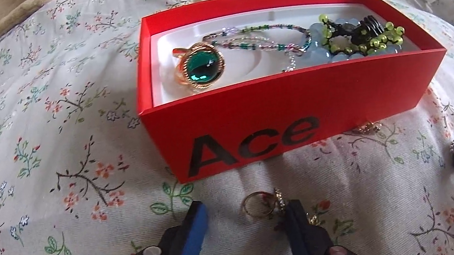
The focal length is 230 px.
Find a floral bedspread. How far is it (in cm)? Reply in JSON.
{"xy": [84, 185], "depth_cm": 11.4}
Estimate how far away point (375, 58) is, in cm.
9.1
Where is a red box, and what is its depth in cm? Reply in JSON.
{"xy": [220, 129], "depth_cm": 9.7}
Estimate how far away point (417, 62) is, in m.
0.10
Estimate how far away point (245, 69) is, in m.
0.12
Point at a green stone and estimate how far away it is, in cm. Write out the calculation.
Pixel: (202, 68)
Edges: (186, 68), (219, 66)
Apparent size = sqrt((219 - 186)**2 + (68 - 66)**2) = 33 px
Real size ~ 1.6 cm
Distance from the camera = focal length * real size / apparent size = 230 * 1.6 / 33 = 11.2 cm
